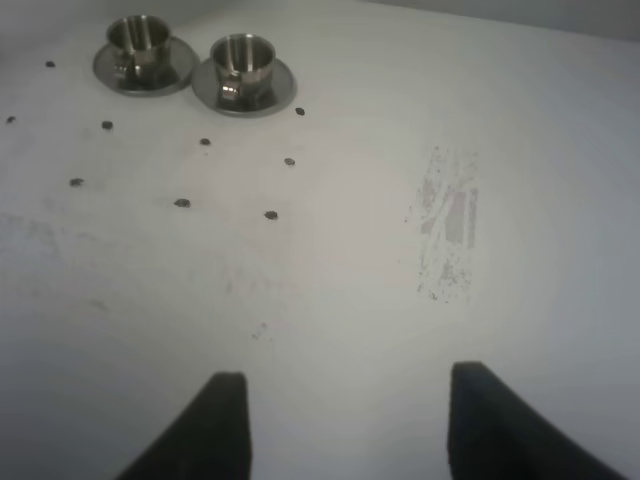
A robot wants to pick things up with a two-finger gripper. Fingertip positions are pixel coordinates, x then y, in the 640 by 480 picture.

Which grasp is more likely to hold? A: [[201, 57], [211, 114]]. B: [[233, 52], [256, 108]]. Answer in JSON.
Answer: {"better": "B", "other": "slips"}

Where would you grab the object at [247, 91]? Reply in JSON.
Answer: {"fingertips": [[200, 75], [285, 75]]}

